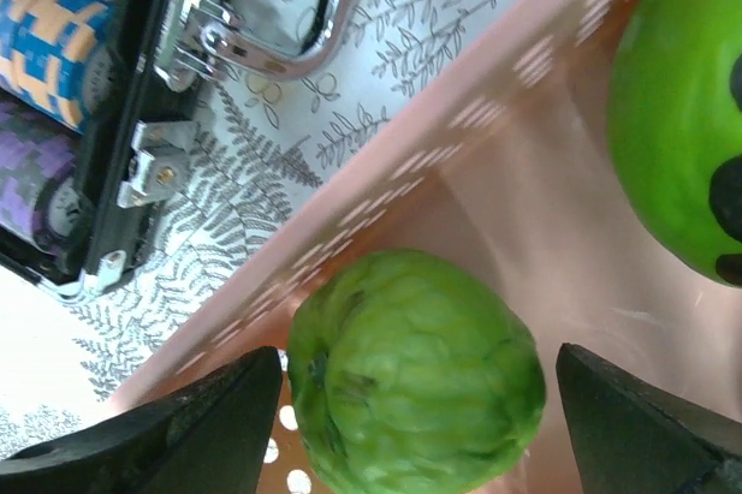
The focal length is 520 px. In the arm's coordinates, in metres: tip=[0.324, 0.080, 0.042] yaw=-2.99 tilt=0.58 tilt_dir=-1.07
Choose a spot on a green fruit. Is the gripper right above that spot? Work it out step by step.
Green fruit: pixel (417, 373)
Spot straight below the gripper: (418, 358)
Error right in the picture: about 0.009 m
Error up in the picture: about 0.015 m (measured in the arm's xy plane; from this camera angle, the point appears below the landing spot)
Picture right, in the arm's axes = (cos(yaw), sin(yaw)) = (cos(-2.99), sin(-2.99)) = (-0.989, -0.151)
Picture up, in the arm's axes = (-sin(yaw), cos(yaw)) = (0.151, -0.989)
Move = error right * picture right + error up * picture up = 0.009 * (-0.989, -0.151) + 0.015 * (0.151, -0.989) = (-0.007, -0.016) m
Target = tip + move = (0.324, 0.080) + (-0.007, -0.016) = (0.317, 0.064) m
Length of the move = sqrt((-0.007)^2 + (-0.016)^2) = 0.017 m
Lined up (within 0.02 m)? 0.017 < 0.02, so yes
